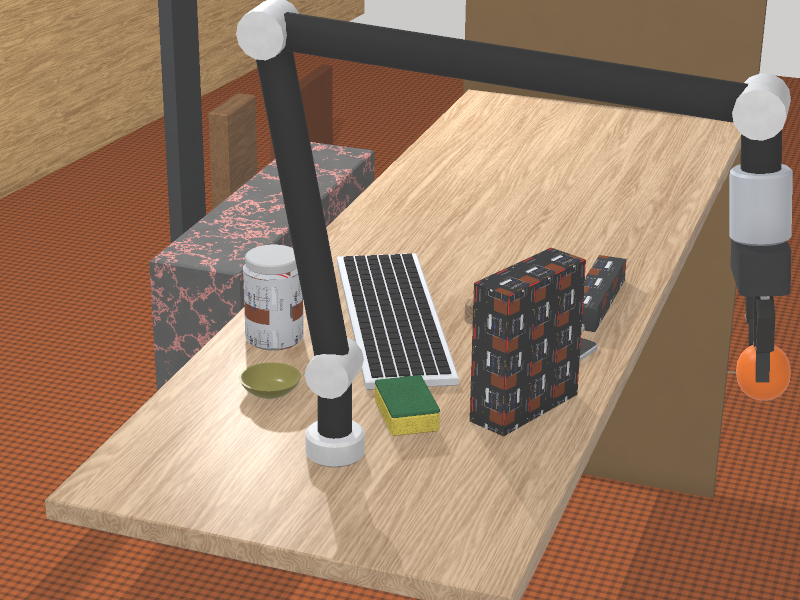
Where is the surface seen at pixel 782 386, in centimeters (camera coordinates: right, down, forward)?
(43.5, 9.8, 186.6)

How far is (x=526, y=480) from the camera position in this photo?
205.0 centimetres

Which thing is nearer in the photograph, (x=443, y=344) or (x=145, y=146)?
(x=443, y=344)

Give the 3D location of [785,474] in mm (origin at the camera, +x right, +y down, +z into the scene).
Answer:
(888, 402, 3781)

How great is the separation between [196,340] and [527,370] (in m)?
1.285

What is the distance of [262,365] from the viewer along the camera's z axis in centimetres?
227.7

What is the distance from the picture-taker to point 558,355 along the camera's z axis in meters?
2.188

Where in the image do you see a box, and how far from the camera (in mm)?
(526, 340), 2120 mm

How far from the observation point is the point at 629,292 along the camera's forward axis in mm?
2562

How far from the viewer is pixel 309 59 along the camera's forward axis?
6.708 meters

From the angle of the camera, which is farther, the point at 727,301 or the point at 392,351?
the point at 727,301

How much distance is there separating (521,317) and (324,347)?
26.3cm

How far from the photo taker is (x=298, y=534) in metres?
1.935

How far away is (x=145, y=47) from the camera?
5.851 metres

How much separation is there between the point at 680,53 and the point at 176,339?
3.828ft

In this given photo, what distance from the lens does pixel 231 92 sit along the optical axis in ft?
20.681

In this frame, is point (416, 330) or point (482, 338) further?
point (416, 330)

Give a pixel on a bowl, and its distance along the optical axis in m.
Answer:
(270, 379), 2.274 m

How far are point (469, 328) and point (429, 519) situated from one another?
0.526 m
